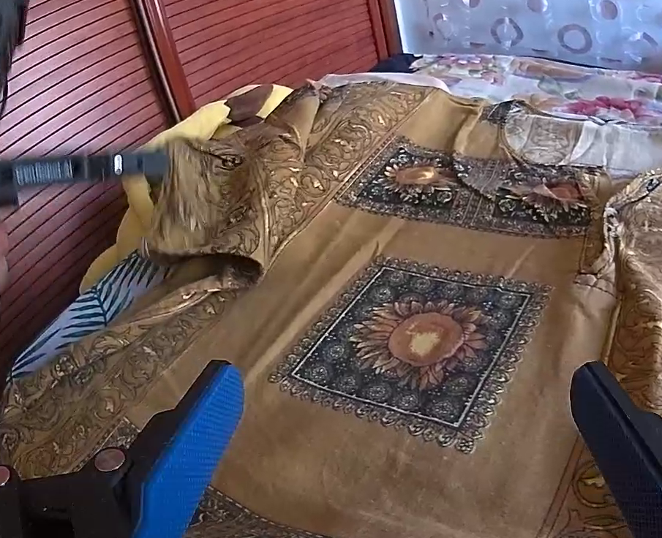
Can you tell me whether the surface at (x=146, y=59) or the surface at (x=294, y=433) is closer to the camera? Answer in a sentence.

The surface at (x=294, y=433) is the nearer one.

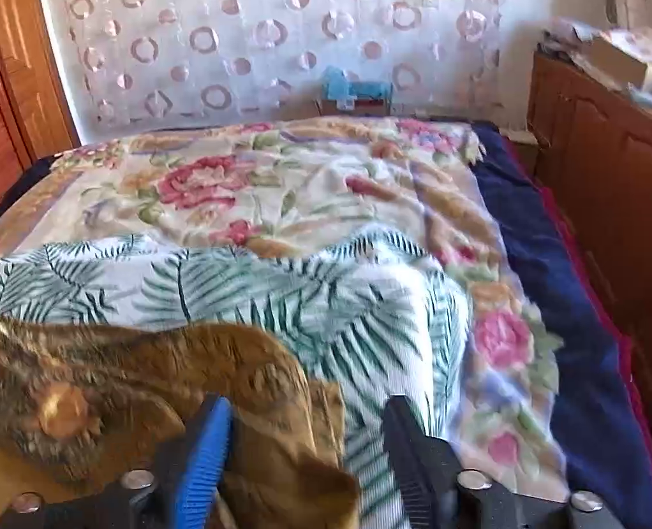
Can you tell me whether the surface at (x=611, y=118) or the surface at (x=48, y=303) is closer to the camera? Answer in a sentence.

The surface at (x=48, y=303) is the nearer one.

